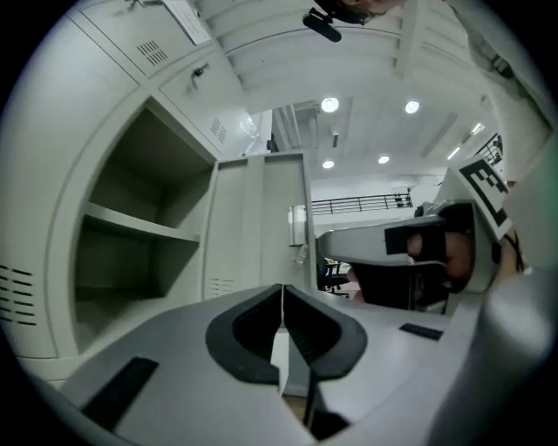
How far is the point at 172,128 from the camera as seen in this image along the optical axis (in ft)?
0.728

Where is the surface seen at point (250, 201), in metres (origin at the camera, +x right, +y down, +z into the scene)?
(-0.083, -0.055, 0.345)

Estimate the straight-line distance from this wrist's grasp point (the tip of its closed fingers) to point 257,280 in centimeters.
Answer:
21.3

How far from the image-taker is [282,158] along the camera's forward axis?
1.205 ft

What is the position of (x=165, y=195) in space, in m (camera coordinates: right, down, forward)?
(-0.509, -0.116, 0.459)

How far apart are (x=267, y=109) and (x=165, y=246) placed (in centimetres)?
163.0

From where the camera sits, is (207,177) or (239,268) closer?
(239,268)

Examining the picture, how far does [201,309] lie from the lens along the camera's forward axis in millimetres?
61

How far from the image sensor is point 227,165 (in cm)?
37.8

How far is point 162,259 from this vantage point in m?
0.383

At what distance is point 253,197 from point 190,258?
0.281 metres

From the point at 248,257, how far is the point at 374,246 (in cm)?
28.1

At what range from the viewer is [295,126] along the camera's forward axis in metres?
3.787

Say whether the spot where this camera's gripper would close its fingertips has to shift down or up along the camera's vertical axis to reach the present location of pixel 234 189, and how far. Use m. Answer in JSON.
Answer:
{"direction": "up", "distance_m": 0.147}

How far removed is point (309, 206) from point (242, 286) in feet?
0.839

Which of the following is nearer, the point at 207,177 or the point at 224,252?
the point at 224,252

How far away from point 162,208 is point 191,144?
1.125 feet

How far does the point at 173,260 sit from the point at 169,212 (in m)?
0.191

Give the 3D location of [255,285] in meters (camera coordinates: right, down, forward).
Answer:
(-0.063, 0.150, 0.291)

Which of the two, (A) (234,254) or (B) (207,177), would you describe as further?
(B) (207,177)

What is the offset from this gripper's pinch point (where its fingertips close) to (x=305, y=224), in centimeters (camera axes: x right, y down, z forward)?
(5.1, -4.8, 21.0)

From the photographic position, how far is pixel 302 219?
1.065ft

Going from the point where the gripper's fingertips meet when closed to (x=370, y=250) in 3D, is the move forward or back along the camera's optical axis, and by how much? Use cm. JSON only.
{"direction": "back", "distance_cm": 2.4}

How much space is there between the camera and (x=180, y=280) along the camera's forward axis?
35.0 centimetres

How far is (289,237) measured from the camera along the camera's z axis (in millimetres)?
317
